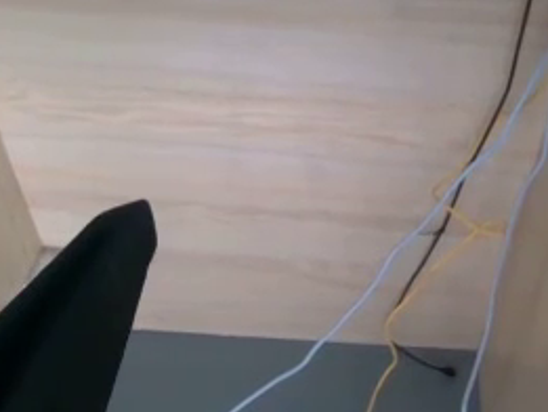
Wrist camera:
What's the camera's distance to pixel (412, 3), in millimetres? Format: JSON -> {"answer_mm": 812}
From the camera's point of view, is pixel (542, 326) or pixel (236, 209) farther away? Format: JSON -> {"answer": "pixel (236, 209)"}
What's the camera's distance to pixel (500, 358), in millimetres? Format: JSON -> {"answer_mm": 1030}
